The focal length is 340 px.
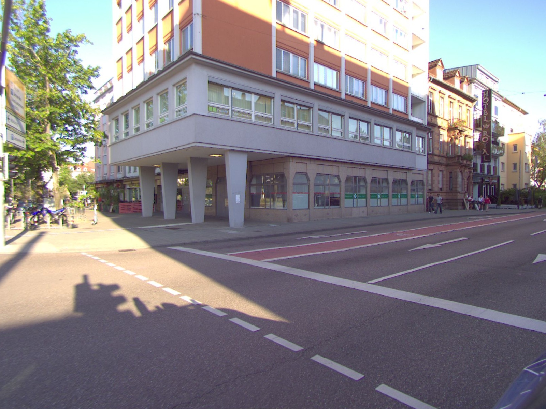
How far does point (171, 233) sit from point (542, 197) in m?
49.4

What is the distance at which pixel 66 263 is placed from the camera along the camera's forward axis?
8302 millimetres

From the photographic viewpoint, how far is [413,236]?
46.9 ft

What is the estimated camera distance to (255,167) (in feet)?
76.9

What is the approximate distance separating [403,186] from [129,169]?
32.4 metres

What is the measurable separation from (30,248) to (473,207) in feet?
134

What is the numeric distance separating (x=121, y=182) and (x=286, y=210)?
3015cm

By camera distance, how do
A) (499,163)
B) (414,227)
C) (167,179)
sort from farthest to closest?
(499,163) > (167,179) > (414,227)

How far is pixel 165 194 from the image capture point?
79.0 ft

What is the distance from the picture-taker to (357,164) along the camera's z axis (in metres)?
25.7

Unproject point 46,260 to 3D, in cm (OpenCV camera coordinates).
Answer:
(-590, 142, 866)

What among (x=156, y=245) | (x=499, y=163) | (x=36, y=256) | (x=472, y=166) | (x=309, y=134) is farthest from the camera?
(x=499, y=163)

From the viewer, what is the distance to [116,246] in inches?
462

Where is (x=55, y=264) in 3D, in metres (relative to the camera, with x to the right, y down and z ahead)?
(-5.35, 1.42, 8.18)

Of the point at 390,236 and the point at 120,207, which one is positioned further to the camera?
the point at 120,207

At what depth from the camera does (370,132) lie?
26.4 m

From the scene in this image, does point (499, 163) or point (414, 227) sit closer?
point (414, 227)

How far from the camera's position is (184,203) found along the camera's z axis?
103 feet

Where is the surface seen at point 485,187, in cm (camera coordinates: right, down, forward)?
(2828, -215, 4601)

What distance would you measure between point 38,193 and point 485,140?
48925mm

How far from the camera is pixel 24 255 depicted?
32.4ft

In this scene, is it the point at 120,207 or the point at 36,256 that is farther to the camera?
the point at 120,207

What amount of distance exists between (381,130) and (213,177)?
14.2 m
